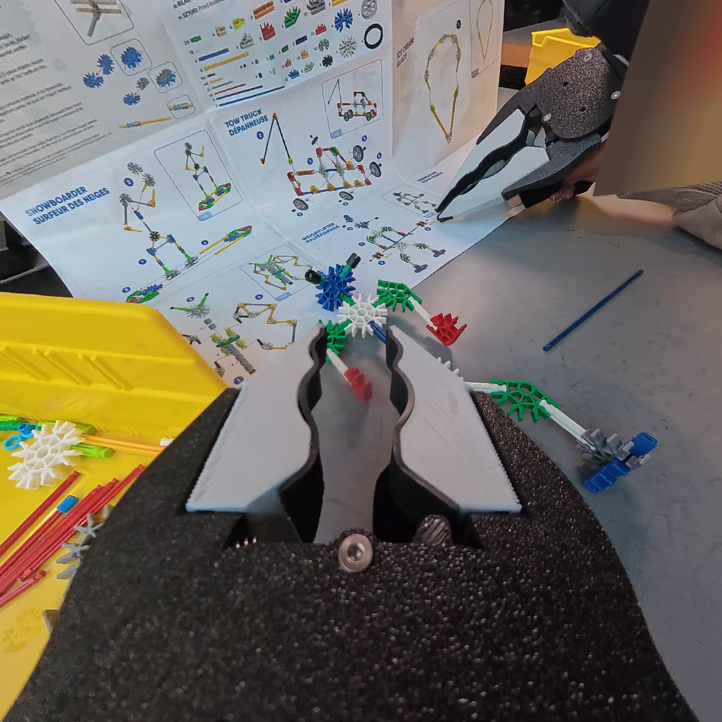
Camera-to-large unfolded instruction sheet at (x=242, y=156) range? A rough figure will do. ~30 centimetres
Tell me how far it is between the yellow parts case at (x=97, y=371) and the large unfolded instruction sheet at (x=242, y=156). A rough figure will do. ~27 centimetres
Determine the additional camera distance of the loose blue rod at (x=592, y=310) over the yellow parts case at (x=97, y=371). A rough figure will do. ~10 centimetres
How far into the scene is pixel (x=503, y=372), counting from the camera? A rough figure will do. ~21 centimetres
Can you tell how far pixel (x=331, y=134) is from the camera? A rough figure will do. ~33 centimetres
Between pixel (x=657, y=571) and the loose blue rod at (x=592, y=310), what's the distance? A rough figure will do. ~17 centimetres
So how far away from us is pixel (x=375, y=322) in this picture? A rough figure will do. ~22 centimetres
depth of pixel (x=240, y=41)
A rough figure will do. ~23 centimetres
